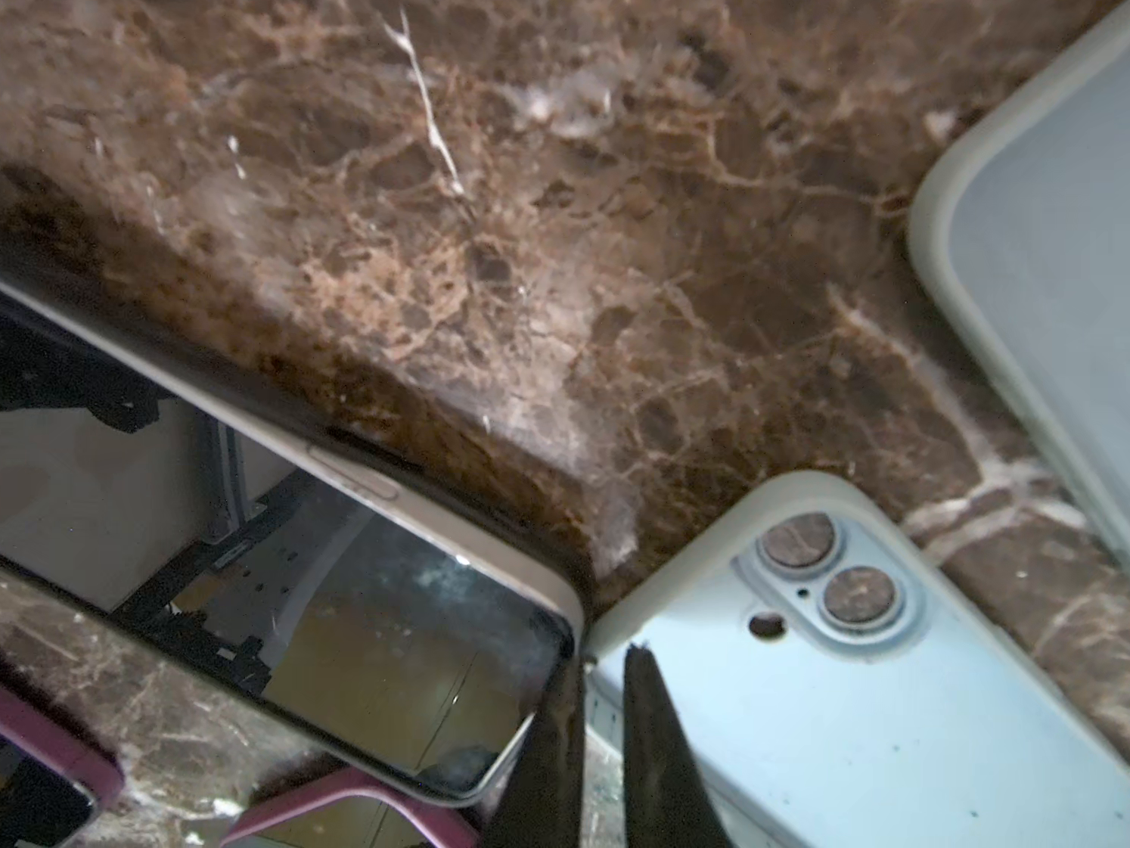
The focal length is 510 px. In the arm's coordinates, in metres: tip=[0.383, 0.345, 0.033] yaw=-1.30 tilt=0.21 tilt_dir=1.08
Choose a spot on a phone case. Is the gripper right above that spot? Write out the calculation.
Phone case: pixel (880, 726)
Spot straight below the gripper: (609, 632)
Error right in the image ≈ 0.058 m
Error up in the image ≈ -0.020 m
Image right, in the arm's axes = (cos(yaw), sin(yaw)) = (cos(-1.30), sin(-1.30)) = (0.267, -0.964)
Image up, in the arm's axes = (-sin(yaw), cos(yaw)) = (0.964, 0.267)
Move = error right × image right + error up × image up = 0.058 × (0.267, -0.964) + (-0.020) × (0.964, 0.267) = (-0.004, -0.061) m
Target = tip + move = (0.383, 0.345) + (-0.004, -0.061) = (0.379, 0.284) m
Distance to move = √((-0.004)² + (-0.061)²) = 0.061 m
Lined up (within 0.02 m)? 0.061 ≥ 0.02, so no
